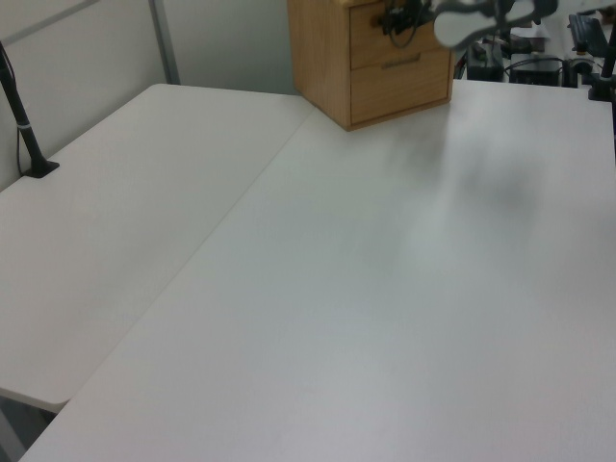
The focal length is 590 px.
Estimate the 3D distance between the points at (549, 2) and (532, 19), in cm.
4.1
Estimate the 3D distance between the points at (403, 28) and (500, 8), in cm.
39.7
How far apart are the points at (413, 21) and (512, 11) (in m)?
0.37
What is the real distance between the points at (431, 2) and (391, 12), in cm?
11.4
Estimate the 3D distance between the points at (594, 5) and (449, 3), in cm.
25.8
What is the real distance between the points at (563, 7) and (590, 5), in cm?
4.2
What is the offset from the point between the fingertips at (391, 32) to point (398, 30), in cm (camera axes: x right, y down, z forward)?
1.8, -0.3, -0.4
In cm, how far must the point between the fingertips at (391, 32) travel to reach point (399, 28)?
2.3
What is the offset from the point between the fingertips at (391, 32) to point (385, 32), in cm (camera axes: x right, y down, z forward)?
-1.7, 0.8, -2.3
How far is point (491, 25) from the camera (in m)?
1.08
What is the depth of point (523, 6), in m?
1.02
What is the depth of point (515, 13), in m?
1.04
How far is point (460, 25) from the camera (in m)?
1.11
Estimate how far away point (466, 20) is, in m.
1.10
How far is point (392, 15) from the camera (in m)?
1.33
